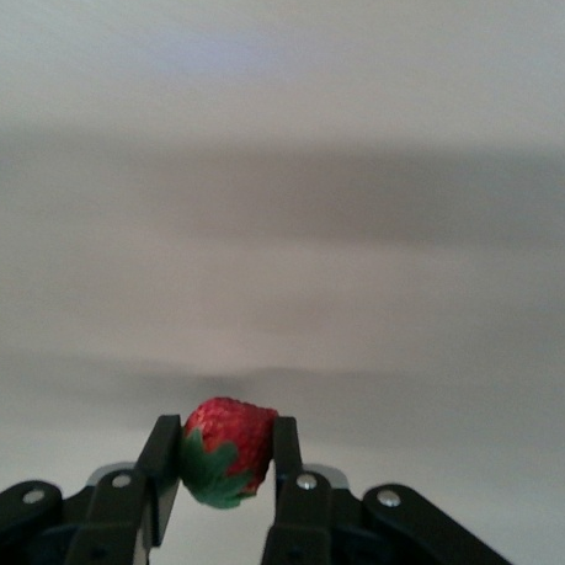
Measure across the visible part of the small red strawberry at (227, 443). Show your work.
Real span ≈ 3.1 cm
Edges: (217, 506), (235, 399)
Apparent span = √((235 − 217)² + (506 − 399)²) = 109 px
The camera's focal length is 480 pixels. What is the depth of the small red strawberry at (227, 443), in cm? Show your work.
Distance = focal length × real span ÷ apparent span = 480 × 3.1 ÷ 109 = 13.7 cm
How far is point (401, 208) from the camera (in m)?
0.158
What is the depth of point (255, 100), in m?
0.146
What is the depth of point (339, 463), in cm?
19.9
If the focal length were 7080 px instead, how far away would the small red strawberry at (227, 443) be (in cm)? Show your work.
Distance = focal length × real span ÷ apparent span = 7080 × 3.1 ÷ 109 = 201.4 cm
